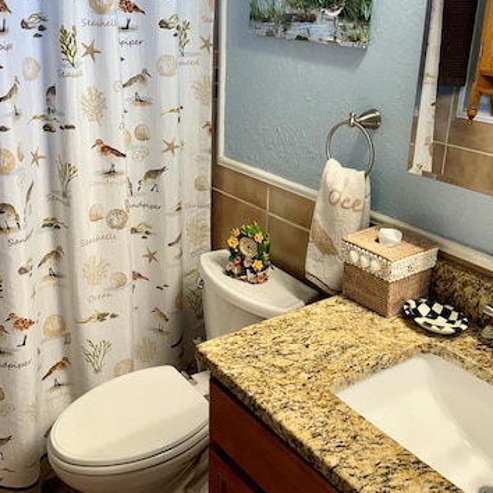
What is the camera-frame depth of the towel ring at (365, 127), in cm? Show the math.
Opposite edges: (366, 110), (366, 176)
True size across the line of sight ≈ 15.7 cm
Apparent size = 176 − 110 = 66 px
Focal length ≈ 610 px
Distance from the camera = focal length × true size ÷ apparent size = 610 × 15.7 ÷ 66 = 145.1 cm
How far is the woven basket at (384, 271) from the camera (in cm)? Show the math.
Opposite edges: (342, 257), (437, 257)
True size across the line of sight ≈ 20.8 cm
Apparent size = 437 − 342 = 95 px
Distance from the camera = focal length × true size ÷ apparent size = 610 × 20.8 ÷ 95 = 133.6 cm
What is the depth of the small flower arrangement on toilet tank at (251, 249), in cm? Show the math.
Opposite edges: (253, 221), (253, 284)
True size across the line of sight ≈ 17.4 cm
Apparent size = 284 − 221 = 63 px
Distance from the camera = focal length × true size ÷ apparent size = 610 × 17.4 ÷ 63 = 168.5 cm
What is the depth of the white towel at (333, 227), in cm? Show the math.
Opposite edges: (353, 168), (325, 291)
True size across the line of sight ≈ 30.2 cm
Apparent size = √((353 − 325)² + (291 − 168)²) = 126 px
Distance from the camera = focal length × true size ÷ apparent size = 610 × 30.2 ÷ 126 = 146.2 cm
